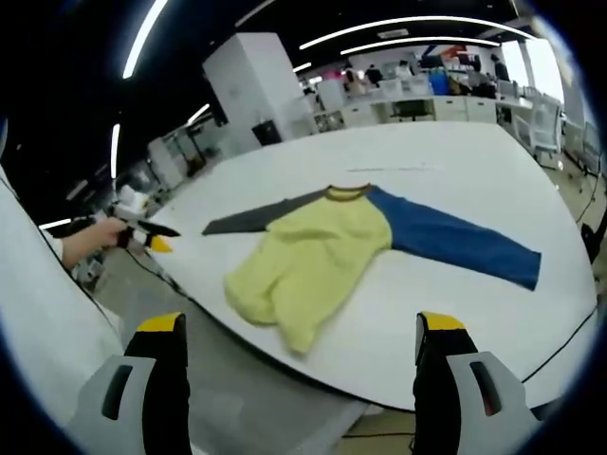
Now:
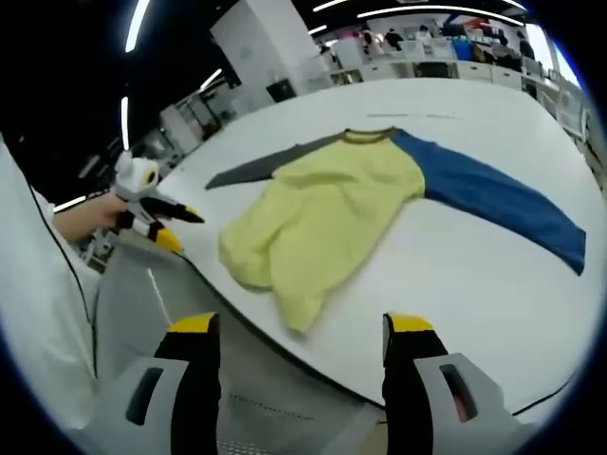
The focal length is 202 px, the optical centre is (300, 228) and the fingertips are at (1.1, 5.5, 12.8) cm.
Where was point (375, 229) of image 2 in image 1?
[351, 277]
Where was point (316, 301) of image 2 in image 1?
[312, 331]
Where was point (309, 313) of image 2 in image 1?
[307, 340]
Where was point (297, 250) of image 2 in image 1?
[294, 295]
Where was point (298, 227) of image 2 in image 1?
[292, 276]
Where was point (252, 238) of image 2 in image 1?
[255, 285]
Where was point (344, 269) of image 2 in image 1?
[330, 308]
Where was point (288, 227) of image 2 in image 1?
[285, 276]
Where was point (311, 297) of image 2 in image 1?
[308, 328]
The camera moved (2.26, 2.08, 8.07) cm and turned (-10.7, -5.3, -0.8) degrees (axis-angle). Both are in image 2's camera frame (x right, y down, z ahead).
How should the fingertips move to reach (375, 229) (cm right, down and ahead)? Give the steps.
In image 1: (351, 277)
Lens distortion: too large to triangulate
Estimated depth ≈ 22.6 cm
Right of the camera ≈ 8.8 cm
Down from the camera ≈ 0.1 cm
Offset = (right, down, depth) - fingertips = (8.8, 0.1, 22.6) - (1.1, 5.5, 12.8) = (7.7, -5.4, 9.8) cm
Between the fingers? no
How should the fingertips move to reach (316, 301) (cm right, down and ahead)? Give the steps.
In image 1: (312, 331)
Lens distortion: too large to triangulate
Estimated depth ≈ 18.4 cm
Right of the camera ≈ 1.6 cm
Down from the camera ≈ 7.0 cm
Offset = (right, down, depth) - fingertips = (1.6, 7.0, 18.4) - (1.1, 5.5, 12.8) = (0.5, 1.5, 5.6) cm
Between the fingers? no
